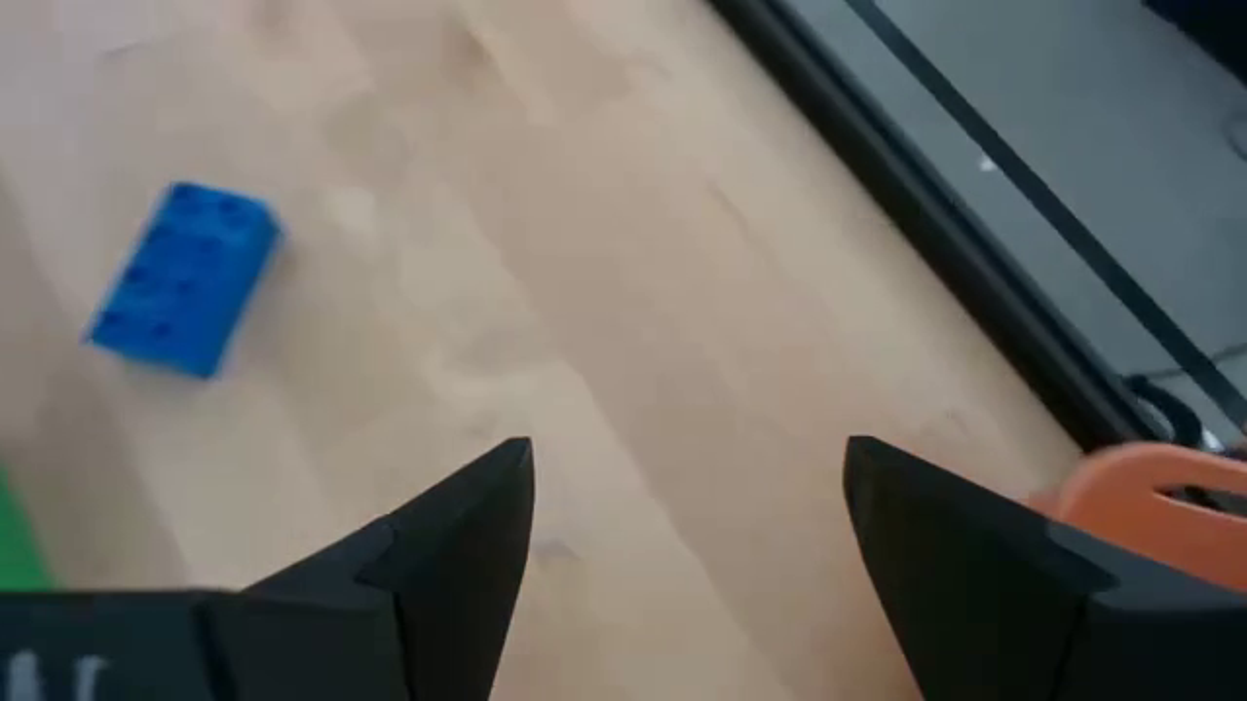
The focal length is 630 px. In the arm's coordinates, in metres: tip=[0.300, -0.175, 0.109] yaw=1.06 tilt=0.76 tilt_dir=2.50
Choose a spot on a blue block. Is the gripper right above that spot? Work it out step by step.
Blue block: pixel (186, 275)
Spot straight below the gripper: (614, 538)
Offset right in the image ≈ -0.143 m
Offset up in the image ≈ 0.078 m
Image right, in the arm's axes = (cos(yaw), sin(yaw)) = (cos(1.06), sin(1.06)) = (0.489, 0.872)
Image up, in the arm's axes = (-sin(yaw), cos(yaw)) = (-0.872, 0.489)
Move = offset right × image right + offset up × image up = -0.143 × (0.489, 0.872) + 0.078 × (-0.872, 0.489) = (-0.138, -0.087) m
Goal = tip + move = (0.300, -0.175) + (-0.138, -0.087) = (0.162, -0.262) m
Length of the move = √((-0.138)² + (-0.087)²) = 0.163 m
Lined up (within 0.02 m)? 0.163 ≥ 0.02, so no
